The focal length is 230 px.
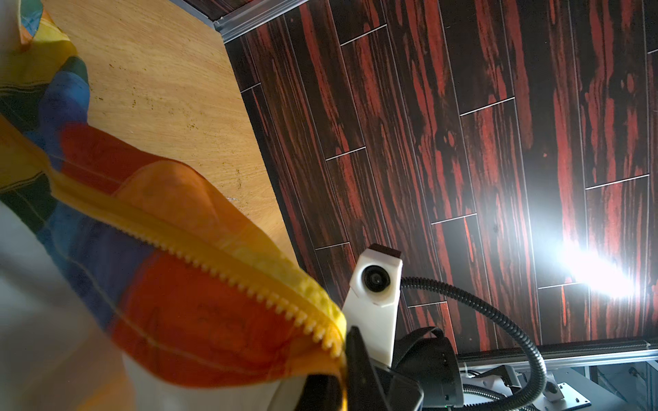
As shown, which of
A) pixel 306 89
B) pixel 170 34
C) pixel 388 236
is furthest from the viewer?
pixel 388 236

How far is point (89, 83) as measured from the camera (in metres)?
0.268

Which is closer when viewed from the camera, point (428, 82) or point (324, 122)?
point (428, 82)

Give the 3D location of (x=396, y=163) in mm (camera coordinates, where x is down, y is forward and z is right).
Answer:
(-107, 577, 145)

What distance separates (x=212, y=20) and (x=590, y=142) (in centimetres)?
88.5

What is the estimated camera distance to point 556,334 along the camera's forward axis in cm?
62.2

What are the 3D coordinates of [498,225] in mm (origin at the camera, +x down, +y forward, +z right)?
(37, 570, 392)

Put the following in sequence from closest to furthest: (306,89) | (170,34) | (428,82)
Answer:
(170,34)
(428,82)
(306,89)

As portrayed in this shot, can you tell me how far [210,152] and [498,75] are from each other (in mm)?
607

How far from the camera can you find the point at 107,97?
0.926 ft

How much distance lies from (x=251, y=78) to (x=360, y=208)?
16.80 inches

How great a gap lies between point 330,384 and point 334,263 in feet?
2.071

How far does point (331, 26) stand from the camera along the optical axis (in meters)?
0.534

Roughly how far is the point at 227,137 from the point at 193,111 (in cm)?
8.2

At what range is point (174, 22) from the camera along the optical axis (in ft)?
1.351

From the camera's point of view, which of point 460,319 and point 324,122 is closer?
point 324,122

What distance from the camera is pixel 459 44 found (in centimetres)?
49.5

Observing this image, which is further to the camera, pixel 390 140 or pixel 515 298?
pixel 515 298

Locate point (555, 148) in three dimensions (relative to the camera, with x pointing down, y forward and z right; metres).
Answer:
(-0.126, 0.505, 0.473)

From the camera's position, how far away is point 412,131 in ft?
1.811

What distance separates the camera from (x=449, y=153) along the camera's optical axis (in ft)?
1.801

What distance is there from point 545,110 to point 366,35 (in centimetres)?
41.6

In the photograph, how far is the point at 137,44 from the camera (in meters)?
0.334
